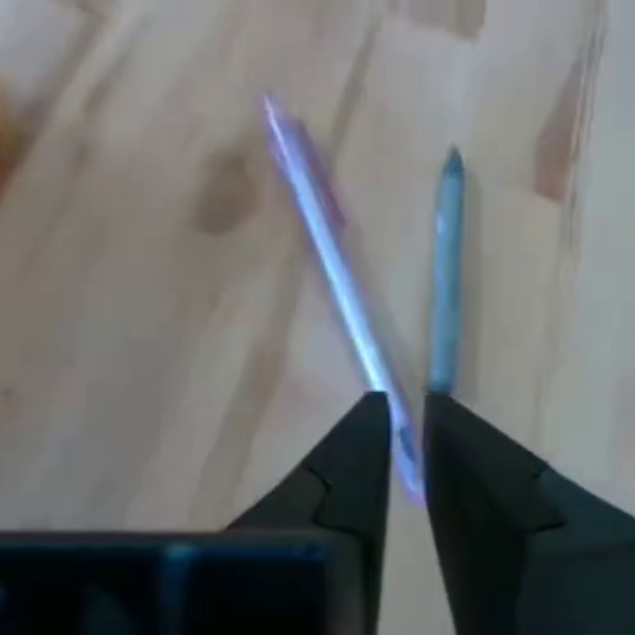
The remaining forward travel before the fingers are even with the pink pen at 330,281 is 7.4 cm.
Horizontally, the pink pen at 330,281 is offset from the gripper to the left.
